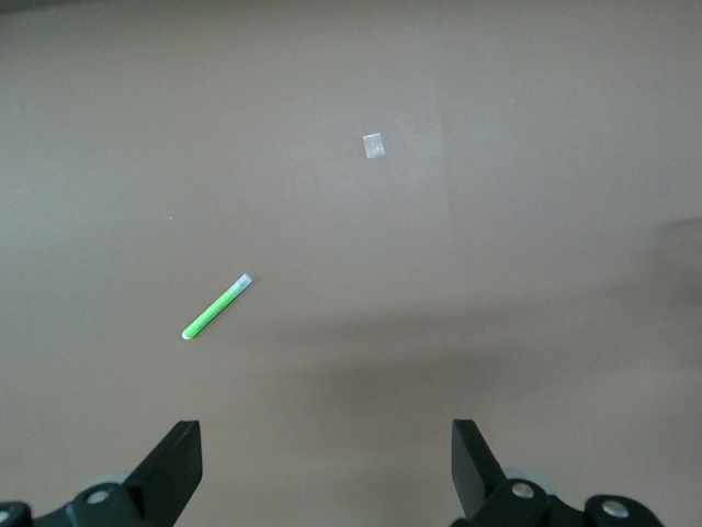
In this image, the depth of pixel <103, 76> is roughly 59.3 centimetres.
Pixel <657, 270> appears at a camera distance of 54.7 centimetres.
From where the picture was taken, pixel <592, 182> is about 54.4 centimetres away.
